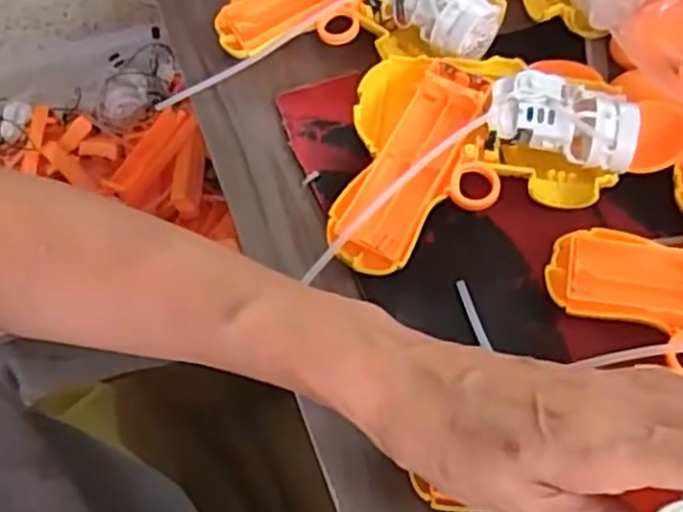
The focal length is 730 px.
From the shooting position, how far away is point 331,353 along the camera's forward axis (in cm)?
28.1

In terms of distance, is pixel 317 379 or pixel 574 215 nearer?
pixel 317 379

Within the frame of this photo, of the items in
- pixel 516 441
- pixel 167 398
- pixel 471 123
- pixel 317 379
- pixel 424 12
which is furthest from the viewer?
pixel 167 398

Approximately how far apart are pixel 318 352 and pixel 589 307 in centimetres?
12.8

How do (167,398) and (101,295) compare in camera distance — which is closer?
(101,295)

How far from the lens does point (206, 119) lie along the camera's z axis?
1.353 feet

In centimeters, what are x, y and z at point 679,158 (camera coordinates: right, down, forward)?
(16.8, -4.9, 36.7)

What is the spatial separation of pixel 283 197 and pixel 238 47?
99mm

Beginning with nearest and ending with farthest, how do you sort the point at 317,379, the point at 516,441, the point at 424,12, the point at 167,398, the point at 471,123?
the point at 516,441
the point at 317,379
the point at 471,123
the point at 424,12
the point at 167,398

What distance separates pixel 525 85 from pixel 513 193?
0.054 metres

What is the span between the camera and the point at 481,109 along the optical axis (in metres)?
0.363

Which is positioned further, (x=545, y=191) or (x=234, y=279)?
(x=545, y=191)

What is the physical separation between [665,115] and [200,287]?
0.800ft

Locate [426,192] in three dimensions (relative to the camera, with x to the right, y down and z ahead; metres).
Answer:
(0.041, -0.031, 0.352)

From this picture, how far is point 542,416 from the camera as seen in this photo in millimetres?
248

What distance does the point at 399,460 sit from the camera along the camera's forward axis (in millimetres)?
275

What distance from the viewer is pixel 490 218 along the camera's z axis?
0.368 meters

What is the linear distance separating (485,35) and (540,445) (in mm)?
237

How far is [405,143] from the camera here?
375 mm

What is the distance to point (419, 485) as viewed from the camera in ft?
0.976

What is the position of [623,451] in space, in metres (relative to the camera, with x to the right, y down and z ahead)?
(0.087, 0.059, 0.236)

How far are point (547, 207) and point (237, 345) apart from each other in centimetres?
17.1

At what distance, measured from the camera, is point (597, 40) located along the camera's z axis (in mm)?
420
